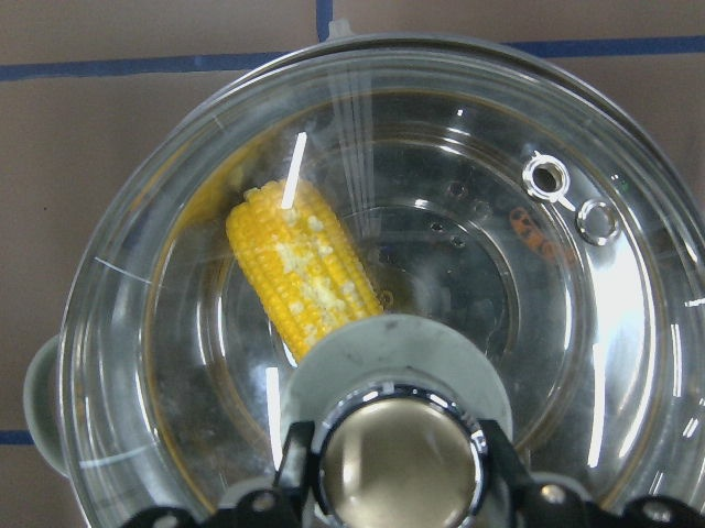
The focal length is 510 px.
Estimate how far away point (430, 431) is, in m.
0.130
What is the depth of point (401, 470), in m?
0.129
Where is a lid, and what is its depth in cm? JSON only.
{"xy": [478, 189], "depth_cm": 25.9}
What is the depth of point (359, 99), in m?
0.207
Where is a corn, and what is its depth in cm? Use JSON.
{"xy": [297, 259], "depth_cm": 22.7}
